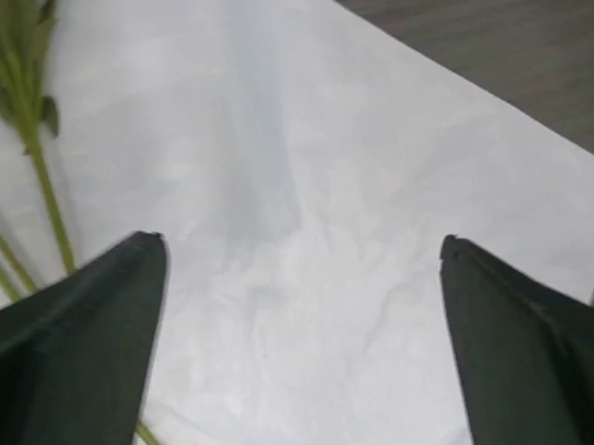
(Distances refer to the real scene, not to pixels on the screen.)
The point at (262, 54) lies at a distance from the point at (175, 372) of about 189 mm.
The point at (164, 373) lies at roughly 337 mm from the camera.
Relative to the camera, the point at (175, 372) is deeper than the point at (483, 352) by 221 mm.
The segment joining the point at (393, 399) and the point at (492, 242) has a length of 114 mm.
The 3D distance between the point at (242, 227) and the point at (483, 352) comes to 238 mm.
